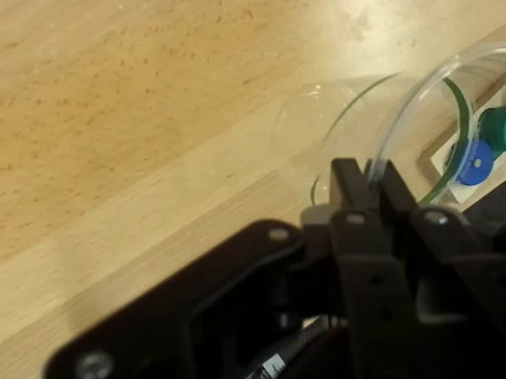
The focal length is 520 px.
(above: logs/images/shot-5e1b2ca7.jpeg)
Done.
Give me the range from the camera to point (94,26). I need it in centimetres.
30.5 cm

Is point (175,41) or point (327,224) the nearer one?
Point (327,224)

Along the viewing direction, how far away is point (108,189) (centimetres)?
32.3 cm

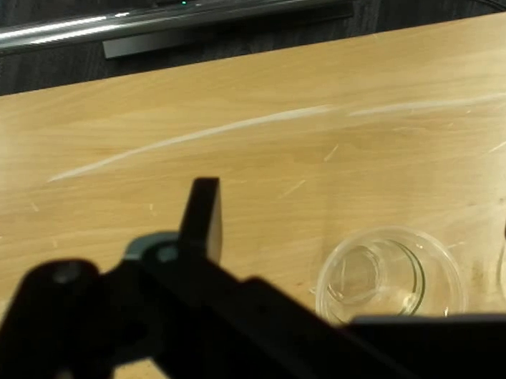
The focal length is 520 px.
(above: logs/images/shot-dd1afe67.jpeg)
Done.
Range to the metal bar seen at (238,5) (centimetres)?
49.6 cm

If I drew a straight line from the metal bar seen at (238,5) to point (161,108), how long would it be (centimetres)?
13.5 cm

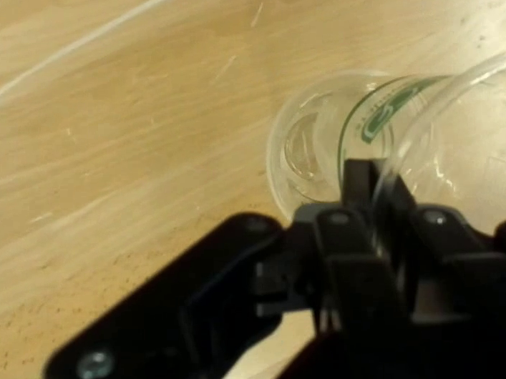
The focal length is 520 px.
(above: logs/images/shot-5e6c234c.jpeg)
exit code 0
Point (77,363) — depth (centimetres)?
8.5 cm

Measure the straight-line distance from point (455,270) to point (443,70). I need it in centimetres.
31.1 cm

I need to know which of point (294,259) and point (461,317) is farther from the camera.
Point (294,259)

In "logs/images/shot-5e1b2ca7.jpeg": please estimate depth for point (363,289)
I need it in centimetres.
9.3 cm

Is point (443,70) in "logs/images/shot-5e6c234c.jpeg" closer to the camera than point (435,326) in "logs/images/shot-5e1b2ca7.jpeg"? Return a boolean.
False

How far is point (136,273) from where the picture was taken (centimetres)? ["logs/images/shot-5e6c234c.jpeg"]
38.2 cm

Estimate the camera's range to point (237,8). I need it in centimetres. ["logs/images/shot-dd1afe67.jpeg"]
49.7 cm

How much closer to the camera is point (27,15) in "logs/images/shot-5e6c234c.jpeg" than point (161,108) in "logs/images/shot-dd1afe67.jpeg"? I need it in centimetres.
7.3 cm

